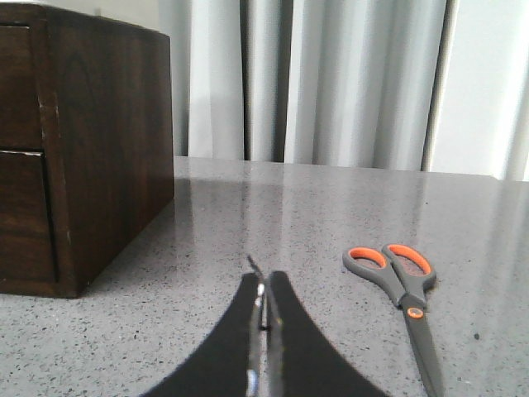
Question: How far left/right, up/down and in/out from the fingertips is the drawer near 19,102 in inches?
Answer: 6.3 left, 1.2 up and 6.8 forward

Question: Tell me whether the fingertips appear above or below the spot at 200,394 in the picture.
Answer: above

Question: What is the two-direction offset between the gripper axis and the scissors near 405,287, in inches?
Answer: 4.5 right and 4.7 down

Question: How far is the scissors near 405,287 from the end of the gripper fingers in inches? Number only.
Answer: 9.7

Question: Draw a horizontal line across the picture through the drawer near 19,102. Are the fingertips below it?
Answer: yes

